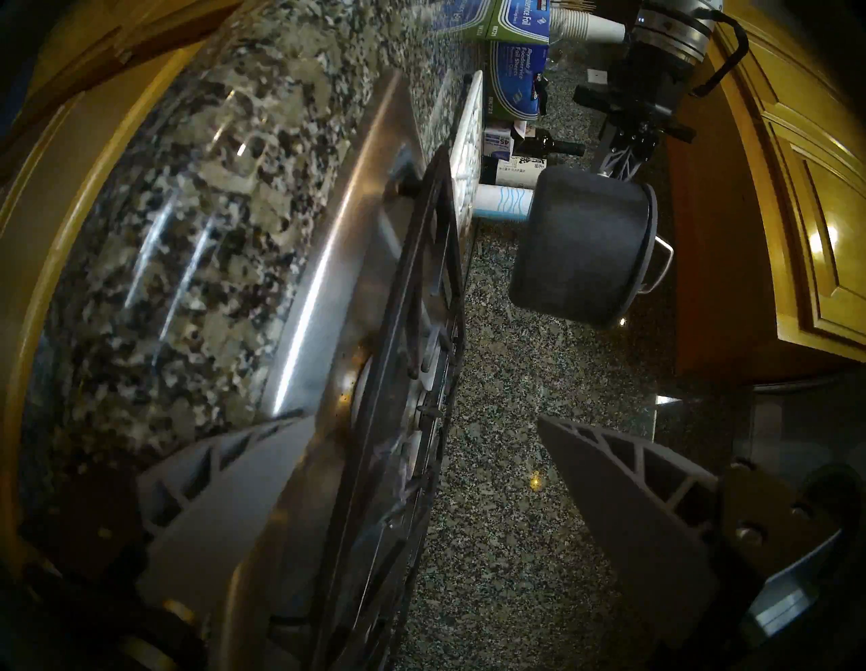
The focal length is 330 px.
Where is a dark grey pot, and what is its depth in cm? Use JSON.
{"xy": [581, 248], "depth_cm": 26.6}
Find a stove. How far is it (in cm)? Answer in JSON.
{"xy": [328, 281], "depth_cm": 13.3}
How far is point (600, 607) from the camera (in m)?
0.511
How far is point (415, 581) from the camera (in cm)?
52.9
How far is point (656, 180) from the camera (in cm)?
73.1
